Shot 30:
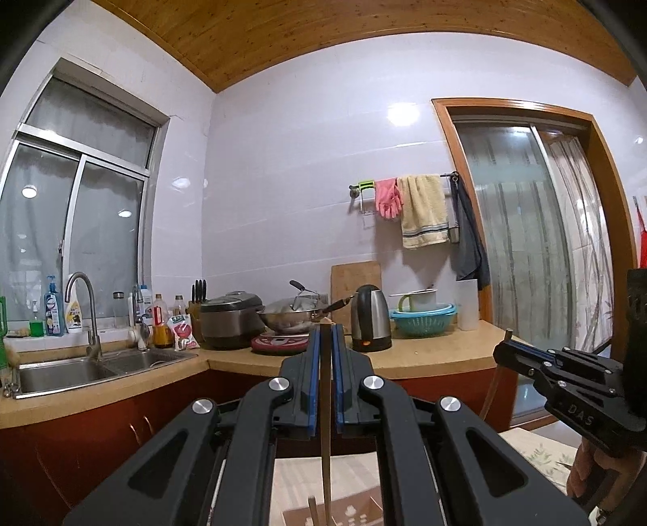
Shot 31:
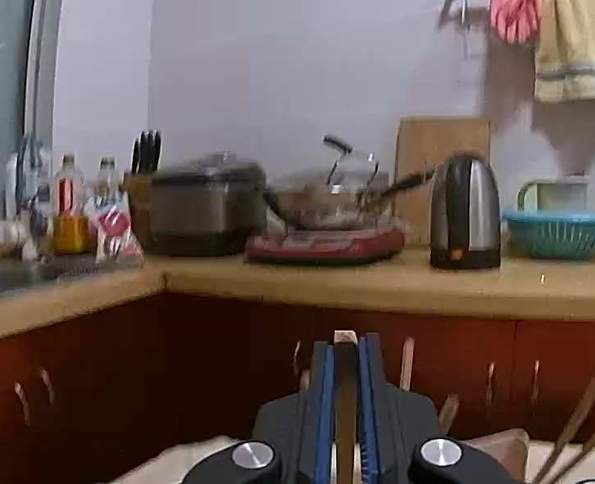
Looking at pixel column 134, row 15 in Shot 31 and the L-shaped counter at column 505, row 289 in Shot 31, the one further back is pixel column 134, row 15 in Shot 31.
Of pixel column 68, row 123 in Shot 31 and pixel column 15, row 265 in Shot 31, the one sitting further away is pixel column 68, row 123 in Shot 31.
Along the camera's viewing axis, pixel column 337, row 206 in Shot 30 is 131 centimeters out.
